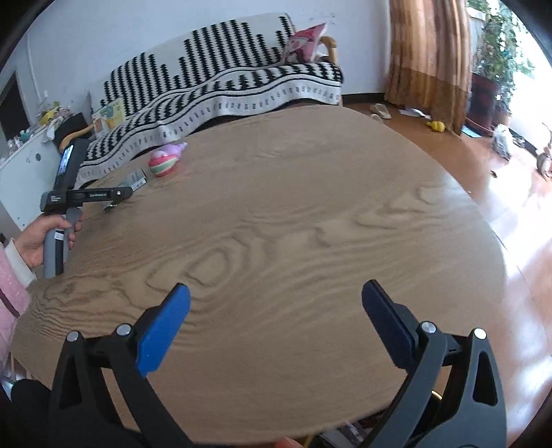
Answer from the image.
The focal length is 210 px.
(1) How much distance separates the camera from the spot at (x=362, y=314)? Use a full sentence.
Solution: The spot at (x=362, y=314) lies at roughly 13.2 cm from the camera.
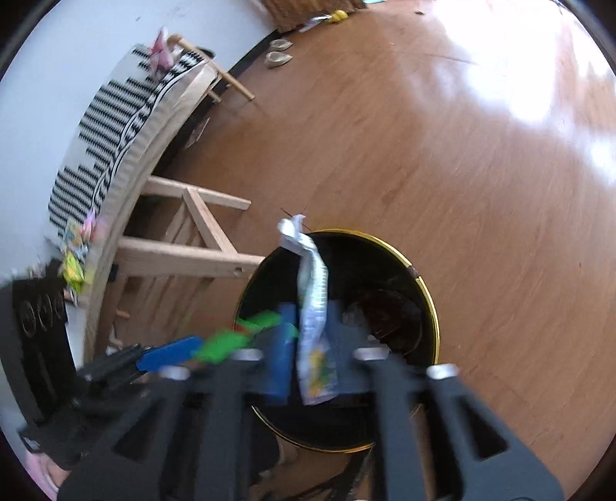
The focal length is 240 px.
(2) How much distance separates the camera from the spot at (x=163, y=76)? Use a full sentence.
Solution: The spot at (x=163, y=76) lies at roughly 80.2 cm from the camera.
